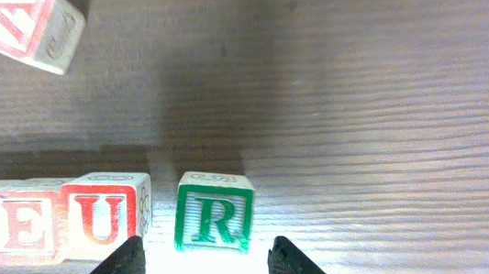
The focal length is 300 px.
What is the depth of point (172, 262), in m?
0.150
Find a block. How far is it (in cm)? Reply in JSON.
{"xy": [215, 194], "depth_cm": 11.6}
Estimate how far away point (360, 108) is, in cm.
14.2
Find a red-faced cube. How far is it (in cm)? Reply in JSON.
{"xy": [27, 221], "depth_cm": 11.8}
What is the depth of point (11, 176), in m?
0.147
